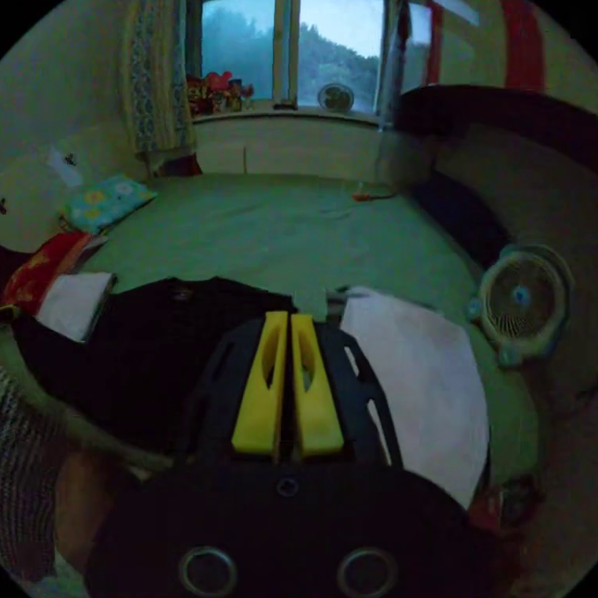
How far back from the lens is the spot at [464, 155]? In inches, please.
The camera is 57.7 in from the spot at [464, 155].

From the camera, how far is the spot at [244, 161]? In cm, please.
It's about 227.7 cm away.

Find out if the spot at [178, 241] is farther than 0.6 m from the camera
Yes

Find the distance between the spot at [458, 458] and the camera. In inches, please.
Its depth is about 13.4 in.

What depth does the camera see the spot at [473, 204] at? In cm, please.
That's 134.9 cm.

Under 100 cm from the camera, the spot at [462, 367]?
Yes

